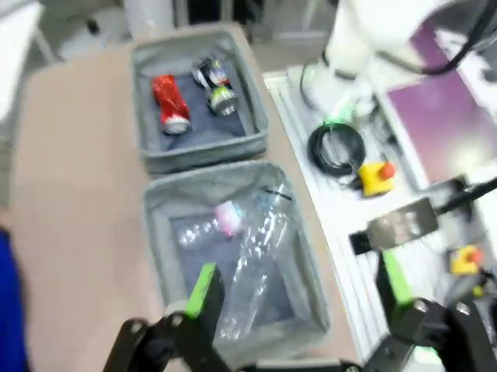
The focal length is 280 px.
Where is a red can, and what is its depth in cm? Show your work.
Pixel: (171, 105)
Endpoints: (159, 107), (184, 100)
Size in the image = √((184 - 159)² + (107 - 100)²) = 26 px
True size ≈ 4.8 cm
Depth = focal length × true size / size in the image = 280 × 4.8 / 26 = 51.7 cm
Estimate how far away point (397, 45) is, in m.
0.458
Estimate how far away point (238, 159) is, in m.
0.480
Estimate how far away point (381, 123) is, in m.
0.754
